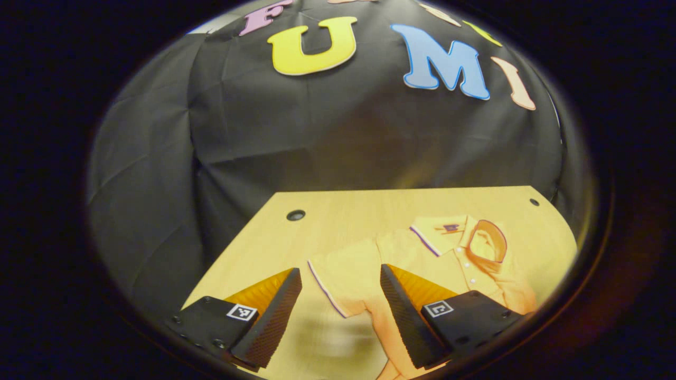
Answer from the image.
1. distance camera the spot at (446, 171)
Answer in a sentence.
The spot at (446, 171) is at a depth of 493 mm.
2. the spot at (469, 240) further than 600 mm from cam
No.
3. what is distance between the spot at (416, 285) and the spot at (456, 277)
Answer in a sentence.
The distance separating the spot at (416, 285) and the spot at (456, 277) is roughly 206 mm.
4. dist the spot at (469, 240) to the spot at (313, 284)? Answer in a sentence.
Measured point to point, the spot at (469, 240) and the spot at (313, 284) are 330 mm apart.
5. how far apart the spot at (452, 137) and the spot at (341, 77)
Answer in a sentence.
The estimated distance from the spot at (341, 77) to the spot at (452, 137) is 412 mm.
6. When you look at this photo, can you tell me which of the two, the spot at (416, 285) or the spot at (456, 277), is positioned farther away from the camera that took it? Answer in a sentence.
Measured from the camera, the farther of the spot at (416, 285) and the spot at (456, 277) is the spot at (456, 277).
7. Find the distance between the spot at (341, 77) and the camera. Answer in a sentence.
The picture puts the spot at (341, 77) at a depth of 390 mm.
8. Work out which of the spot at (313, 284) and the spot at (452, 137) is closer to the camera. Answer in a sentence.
Between the spot at (313, 284) and the spot at (452, 137), the one that comes first in depth is the spot at (313, 284).
